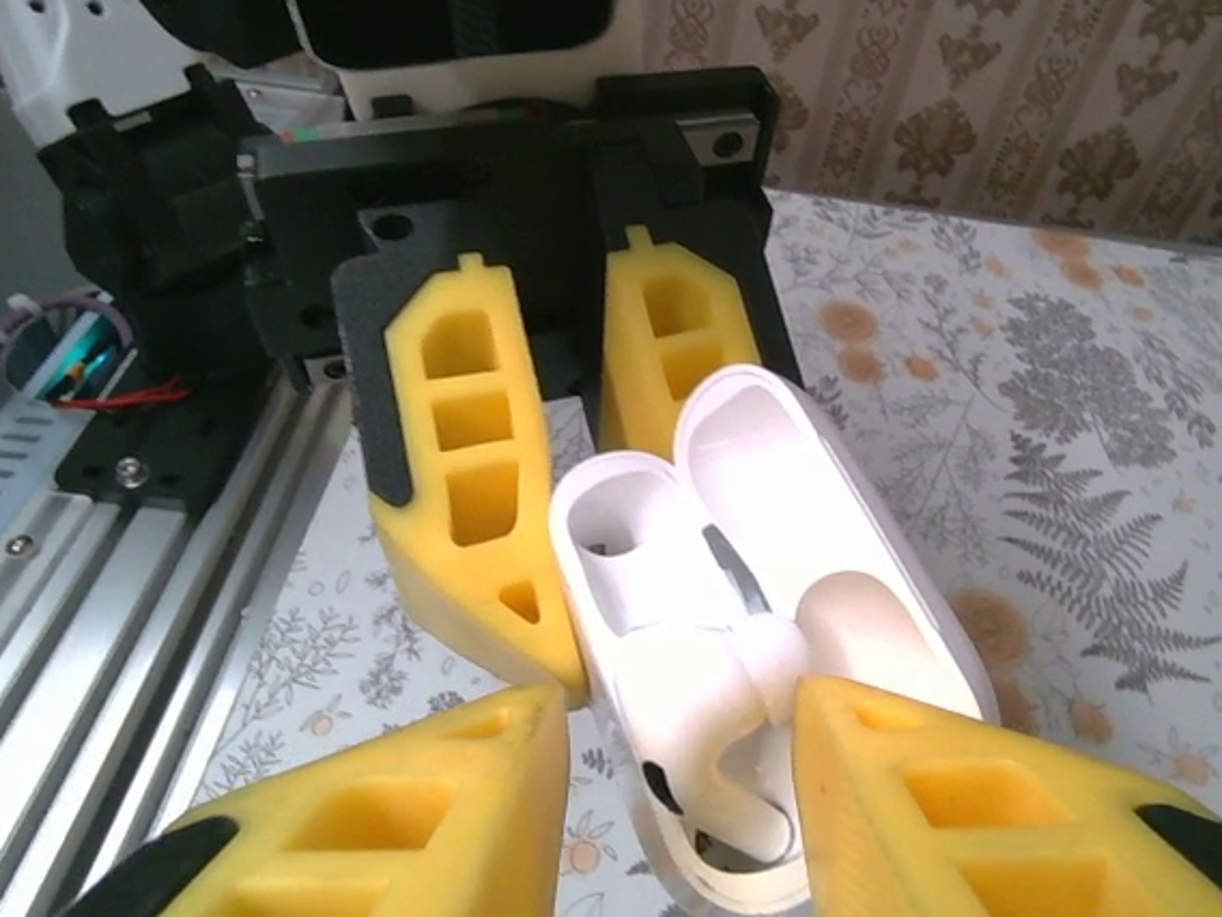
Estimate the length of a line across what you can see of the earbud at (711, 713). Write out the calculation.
Real size: about 2.3 cm
Edges: (711, 629), (711, 834)
Apparent size = 834 - 629 = 205 px
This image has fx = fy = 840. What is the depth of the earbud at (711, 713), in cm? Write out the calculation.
Depth = focal length * real size / apparent size = 840 * 2.3 / 205 = 9.4 cm
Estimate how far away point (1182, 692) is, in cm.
38.4
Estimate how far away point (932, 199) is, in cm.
73.0
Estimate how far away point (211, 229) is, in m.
0.357
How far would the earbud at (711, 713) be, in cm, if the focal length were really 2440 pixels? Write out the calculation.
Depth = focal length * real size / apparent size = 2440 * 2.3 / 205 = 27.4 cm
